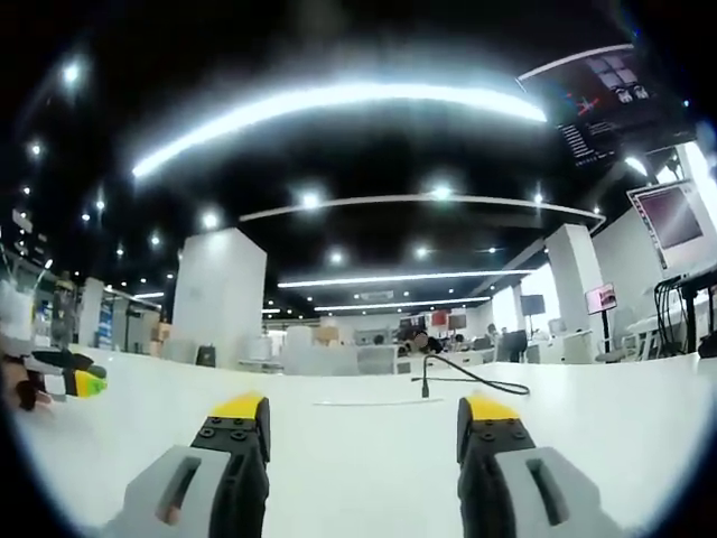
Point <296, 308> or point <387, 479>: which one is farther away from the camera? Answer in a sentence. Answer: Ranking point <296, 308> and point <387, 479> by depth, the farther comes out as point <296, 308>.
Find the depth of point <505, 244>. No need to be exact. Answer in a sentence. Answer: Point <505, 244> is at a depth of 4.2 metres.
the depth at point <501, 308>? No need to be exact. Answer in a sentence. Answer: The distance from the camera to point <501, 308> is 5.2 metres.
